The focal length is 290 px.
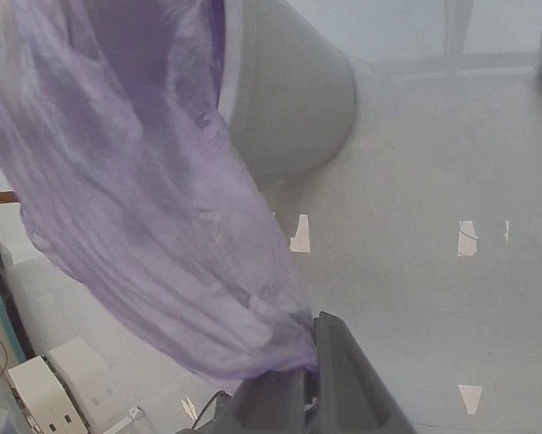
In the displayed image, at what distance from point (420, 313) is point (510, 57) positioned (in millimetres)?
302

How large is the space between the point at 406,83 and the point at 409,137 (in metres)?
0.06

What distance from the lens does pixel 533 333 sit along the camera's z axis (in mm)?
243

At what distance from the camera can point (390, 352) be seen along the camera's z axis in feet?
1.15

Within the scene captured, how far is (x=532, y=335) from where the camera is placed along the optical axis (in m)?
0.24

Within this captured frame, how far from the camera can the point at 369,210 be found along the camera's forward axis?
1.047 ft

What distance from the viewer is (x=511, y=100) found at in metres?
0.20

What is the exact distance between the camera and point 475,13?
0.20 metres

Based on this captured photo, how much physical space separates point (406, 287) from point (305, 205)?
15.8cm

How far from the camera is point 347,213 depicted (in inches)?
13.16

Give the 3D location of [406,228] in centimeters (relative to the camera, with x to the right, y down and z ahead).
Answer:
(14.9, 1.6, 30.0)

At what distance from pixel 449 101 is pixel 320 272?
0.26m

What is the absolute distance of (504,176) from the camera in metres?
0.23

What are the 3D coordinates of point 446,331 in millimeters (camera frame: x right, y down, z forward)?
(205, 145, 301)

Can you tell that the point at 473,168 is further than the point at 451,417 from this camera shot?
No

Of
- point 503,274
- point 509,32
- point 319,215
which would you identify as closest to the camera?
point 509,32

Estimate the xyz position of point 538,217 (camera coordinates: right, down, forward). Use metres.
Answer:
(0.267, 0.012, 0.217)

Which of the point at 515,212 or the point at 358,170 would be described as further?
the point at 358,170

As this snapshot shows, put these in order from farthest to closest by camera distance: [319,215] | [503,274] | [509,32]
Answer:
[319,215] → [503,274] → [509,32]

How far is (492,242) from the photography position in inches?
9.85

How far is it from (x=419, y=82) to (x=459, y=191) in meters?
0.12

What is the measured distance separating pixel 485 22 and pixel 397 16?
94 mm
